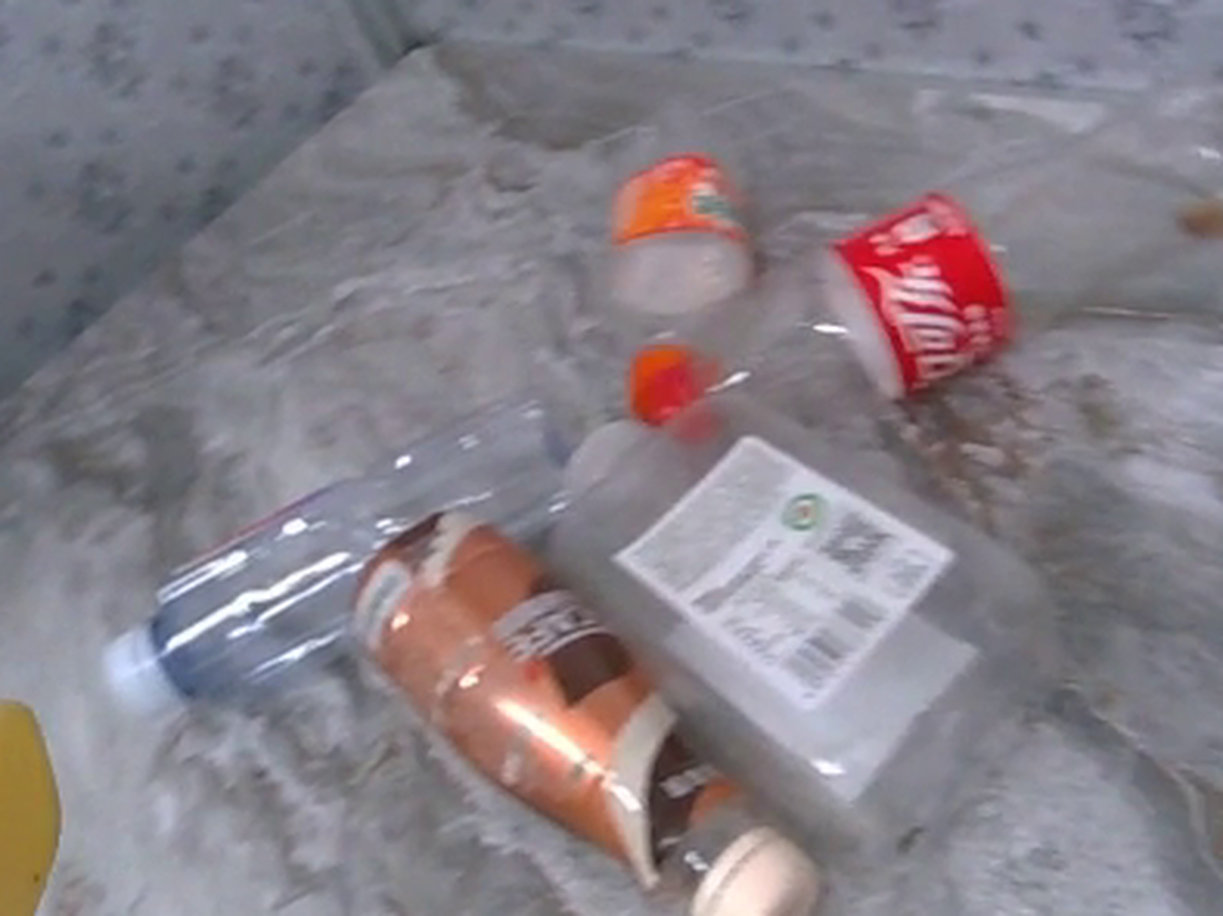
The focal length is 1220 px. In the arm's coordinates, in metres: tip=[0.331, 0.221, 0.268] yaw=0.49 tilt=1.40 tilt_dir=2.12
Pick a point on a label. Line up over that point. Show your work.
Label: pixel (777, 560)
Spot straight below the gripper: below the image
Offset right in the image ~ -0.022 m
Offset up in the image ~ 0.185 m
Image right, in the arm's axes = (cos(yaw), sin(yaw)) = (cos(0.49), sin(0.49)) = (0.882, 0.471)
Image up, in the arm's axes = (-sin(yaw), cos(yaw)) = (-0.471, 0.882)
Move = offset right * image right + offset up * image up = -0.022 * (0.882, 0.471) + 0.185 * (-0.471, 0.882) = (-0.107, 0.153) m
Goal = tip + move = (0.331, 0.221) + (-0.107, 0.153) = (0.224, 0.374) m
Length of the move = sqrt((-0.107)**2 + 0.153**2) = 0.187 m
Lined up already (within 0.02 m)? 0.187 >= 0.02, so no
